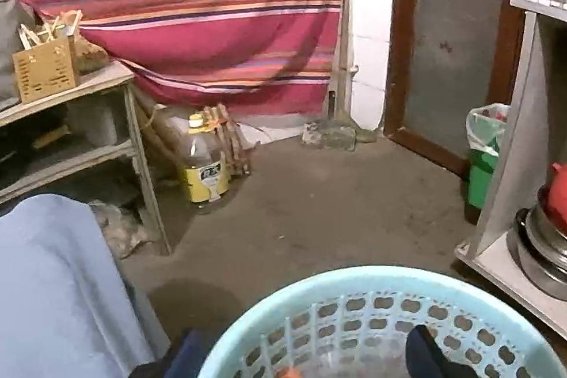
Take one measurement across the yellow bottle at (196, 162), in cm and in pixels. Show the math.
Physical size: about 14.9 cm
Edge pixels: (180, 166), (223, 156)
Size in the image = sqrt((223 - 180)^2 + (166 - 156)^2) = 44 px
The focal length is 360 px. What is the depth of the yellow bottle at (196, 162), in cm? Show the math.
Distance from the camera = focal length * physical size / size in the image = 360 * 14.9 / 44 = 121.9 cm
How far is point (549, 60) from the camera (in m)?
0.56
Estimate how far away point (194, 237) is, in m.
1.11
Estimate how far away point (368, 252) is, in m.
1.07
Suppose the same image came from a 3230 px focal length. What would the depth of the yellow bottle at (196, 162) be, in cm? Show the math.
Distance from the camera = focal length * physical size / size in the image = 3230 * 14.9 / 44 = 1093.8 cm
